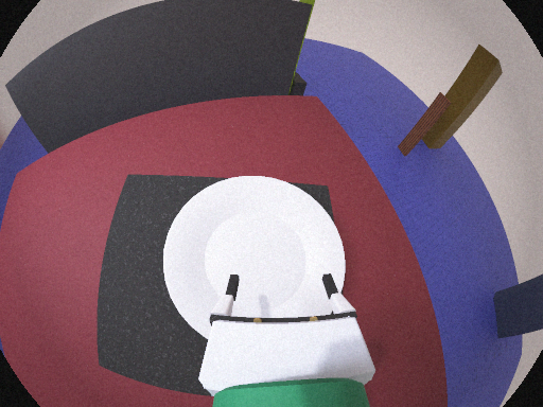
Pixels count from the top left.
For a straight-on approach to point (257,106), shift the end effector 4 centimeters left and 18 centimeters up.
In the plane at right angles to the fingers, the tool must move to align with point (372,287) by 13 centimeters right and 8 centimeters down.
Counting only the direction the gripper points, the plate at (254,247) is ahead of the jaw tips by 7 centimeters.
Relative to my fingers, the plate at (254,247) is on my left.
In the pointing direction, the distance still to close between the jaws and point (372,287) is 5 centimeters.
In this image, point (186,242) sits on the gripper's left.
